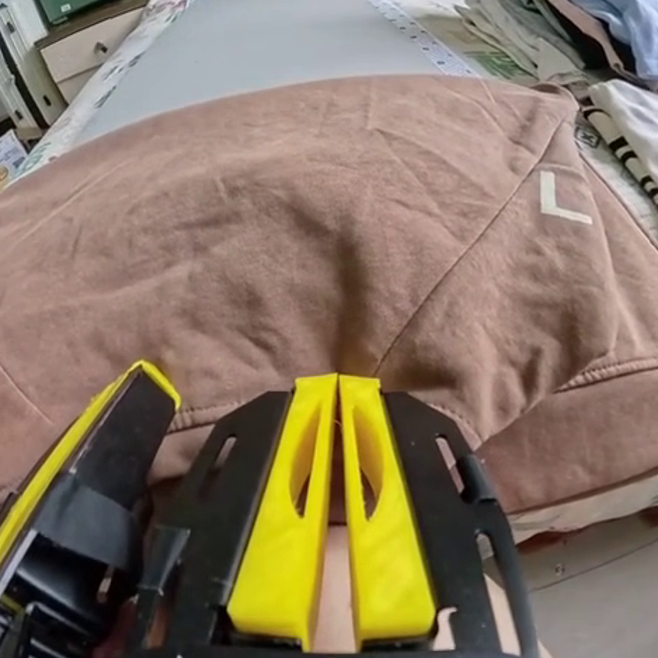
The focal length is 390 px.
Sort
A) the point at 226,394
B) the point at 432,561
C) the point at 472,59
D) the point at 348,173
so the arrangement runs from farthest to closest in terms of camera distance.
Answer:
the point at 472,59
the point at 348,173
the point at 226,394
the point at 432,561

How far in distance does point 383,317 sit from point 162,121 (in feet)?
1.103

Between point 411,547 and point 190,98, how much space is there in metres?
0.606

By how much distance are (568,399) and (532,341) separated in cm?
4.3

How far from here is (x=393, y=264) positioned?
0.211m

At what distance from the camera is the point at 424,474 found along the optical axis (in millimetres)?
81

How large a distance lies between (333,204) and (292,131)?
12.1cm

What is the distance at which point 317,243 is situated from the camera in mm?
225

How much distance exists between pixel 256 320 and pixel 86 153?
12.70 inches

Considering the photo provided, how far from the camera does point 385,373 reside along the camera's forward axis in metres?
0.189

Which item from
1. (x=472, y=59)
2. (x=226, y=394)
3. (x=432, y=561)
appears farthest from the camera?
(x=472, y=59)

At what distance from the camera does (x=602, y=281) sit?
7.79 inches

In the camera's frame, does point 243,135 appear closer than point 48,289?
No

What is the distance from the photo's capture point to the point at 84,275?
0.242 meters

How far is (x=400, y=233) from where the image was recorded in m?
0.222

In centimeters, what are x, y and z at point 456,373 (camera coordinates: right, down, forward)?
(6.1, 2.0, 18.2)

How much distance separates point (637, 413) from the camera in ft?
0.658

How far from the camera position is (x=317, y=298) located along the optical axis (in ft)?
0.707

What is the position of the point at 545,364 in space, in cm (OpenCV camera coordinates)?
(11.2, 1.5, 18.6)

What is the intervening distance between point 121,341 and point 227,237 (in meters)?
0.089

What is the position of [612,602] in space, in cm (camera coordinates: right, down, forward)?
(56.6, 51.6, 52.8)

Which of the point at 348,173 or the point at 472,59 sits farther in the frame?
the point at 472,59

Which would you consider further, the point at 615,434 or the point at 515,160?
the point at 515,160
